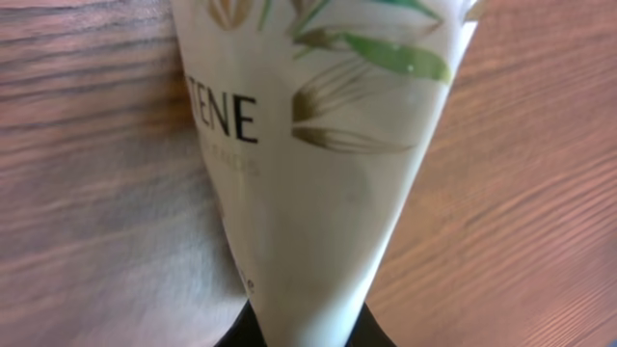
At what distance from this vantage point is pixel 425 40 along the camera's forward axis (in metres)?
0.166

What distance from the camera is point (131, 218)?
13.2cm

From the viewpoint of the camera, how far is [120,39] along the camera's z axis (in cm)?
11.4

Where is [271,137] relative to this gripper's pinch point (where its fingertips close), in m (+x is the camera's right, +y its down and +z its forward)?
(-0.014, -0.050, 0.039)

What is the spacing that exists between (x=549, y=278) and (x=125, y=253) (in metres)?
0.331

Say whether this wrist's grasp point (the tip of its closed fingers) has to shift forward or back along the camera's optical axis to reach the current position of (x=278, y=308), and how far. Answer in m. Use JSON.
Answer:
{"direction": "back", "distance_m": 0.026}

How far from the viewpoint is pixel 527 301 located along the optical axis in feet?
0.894

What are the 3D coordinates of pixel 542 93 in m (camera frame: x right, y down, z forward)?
(0.158, -0.053, 0.207)

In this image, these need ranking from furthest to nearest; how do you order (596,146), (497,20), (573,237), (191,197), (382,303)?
(573,237), (596,146), (382,303), (497,20), (191,197)

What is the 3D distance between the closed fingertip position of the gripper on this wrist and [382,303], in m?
0.131

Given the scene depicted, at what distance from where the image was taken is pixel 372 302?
0.201 meters

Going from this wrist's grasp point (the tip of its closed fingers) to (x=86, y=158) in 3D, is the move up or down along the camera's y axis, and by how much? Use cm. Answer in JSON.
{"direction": "up", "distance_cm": 4.0}

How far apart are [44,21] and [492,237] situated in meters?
0.276

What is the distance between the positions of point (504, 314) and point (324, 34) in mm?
274

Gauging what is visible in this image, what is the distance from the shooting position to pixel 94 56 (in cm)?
11.3

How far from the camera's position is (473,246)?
0.733 feet

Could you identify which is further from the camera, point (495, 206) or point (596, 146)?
point (596, 146)

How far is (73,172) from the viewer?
0.120 meters

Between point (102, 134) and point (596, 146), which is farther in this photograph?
point (596, 146)

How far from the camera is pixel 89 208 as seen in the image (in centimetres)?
12.5

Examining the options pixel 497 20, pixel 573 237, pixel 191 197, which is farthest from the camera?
pixel 573 237

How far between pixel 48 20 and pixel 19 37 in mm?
11

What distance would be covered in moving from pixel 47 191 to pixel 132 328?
7.4 centimetres

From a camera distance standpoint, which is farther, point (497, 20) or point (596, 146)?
point (596, 146)

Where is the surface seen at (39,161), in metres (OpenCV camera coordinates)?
(-0.099, -0.004, 0.115)

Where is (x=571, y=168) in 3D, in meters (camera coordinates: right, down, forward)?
(0.208, -0.003, 0.242)

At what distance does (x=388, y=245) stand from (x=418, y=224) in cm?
2.5
